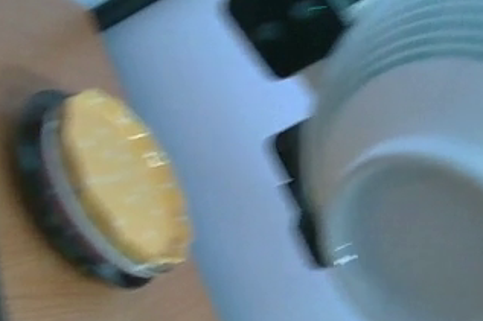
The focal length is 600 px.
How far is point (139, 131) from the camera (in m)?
0.676
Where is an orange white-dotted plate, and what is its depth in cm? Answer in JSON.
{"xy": [118, 175], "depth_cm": 59.8}
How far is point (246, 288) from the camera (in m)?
0.847
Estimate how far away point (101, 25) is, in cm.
91.7
